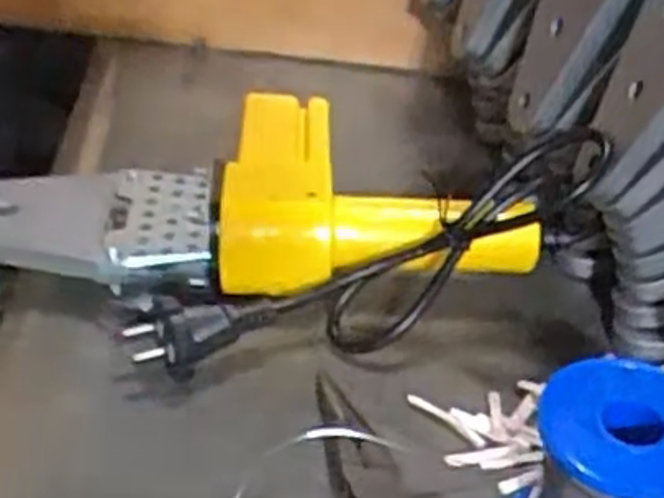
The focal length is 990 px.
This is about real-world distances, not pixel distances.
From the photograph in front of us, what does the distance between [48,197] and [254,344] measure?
11.1 cm

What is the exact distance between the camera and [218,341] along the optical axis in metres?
0.40

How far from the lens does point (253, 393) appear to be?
1.314 feet

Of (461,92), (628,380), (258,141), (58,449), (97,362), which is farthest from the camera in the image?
(461,92)

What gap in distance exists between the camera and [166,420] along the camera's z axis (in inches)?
15.16

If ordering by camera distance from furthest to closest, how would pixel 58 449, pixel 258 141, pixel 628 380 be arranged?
pixel 258 141, pixel 58 449, pixel 628 380

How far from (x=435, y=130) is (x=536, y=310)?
0.18 m

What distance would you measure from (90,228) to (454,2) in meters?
0.23

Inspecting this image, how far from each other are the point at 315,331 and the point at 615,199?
0.14 m

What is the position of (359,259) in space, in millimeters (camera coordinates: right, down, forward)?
(13, 5, 440)

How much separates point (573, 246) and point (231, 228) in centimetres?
16.1

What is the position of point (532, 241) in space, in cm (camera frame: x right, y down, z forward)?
(9.0, -0.4, 44.0)

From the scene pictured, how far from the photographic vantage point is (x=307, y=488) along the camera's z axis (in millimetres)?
349

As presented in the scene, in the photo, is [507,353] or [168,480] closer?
[168,480]

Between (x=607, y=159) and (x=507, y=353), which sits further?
(x=507, y=353)

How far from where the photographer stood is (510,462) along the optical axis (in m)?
0.38

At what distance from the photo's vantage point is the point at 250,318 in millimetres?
404

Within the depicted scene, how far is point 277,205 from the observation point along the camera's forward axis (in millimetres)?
427

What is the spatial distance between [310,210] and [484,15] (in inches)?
5.51

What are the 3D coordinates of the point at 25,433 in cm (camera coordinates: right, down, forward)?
(-10.9, 6.7, 37.8)

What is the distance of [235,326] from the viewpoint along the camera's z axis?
39.8 cm

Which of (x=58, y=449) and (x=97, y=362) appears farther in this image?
(x=97, y=362)

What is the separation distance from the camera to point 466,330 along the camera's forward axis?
1.472 feet
